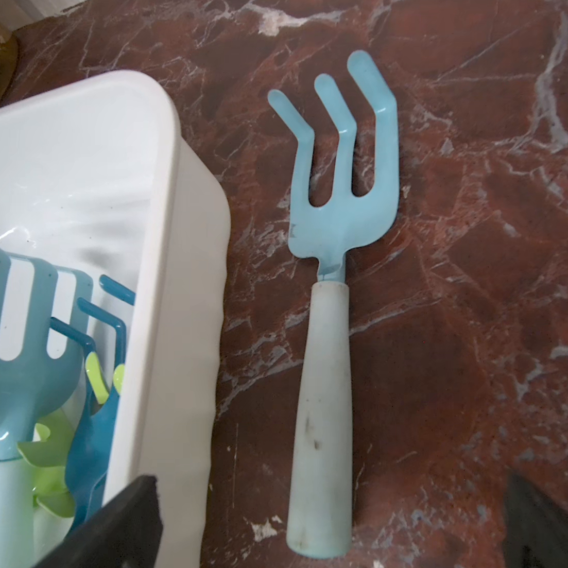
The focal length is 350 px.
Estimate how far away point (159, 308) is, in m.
0.120
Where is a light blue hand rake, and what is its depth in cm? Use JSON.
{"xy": [340, 226], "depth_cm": 17.6}
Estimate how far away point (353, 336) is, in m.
0.168
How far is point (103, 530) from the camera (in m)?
0.074
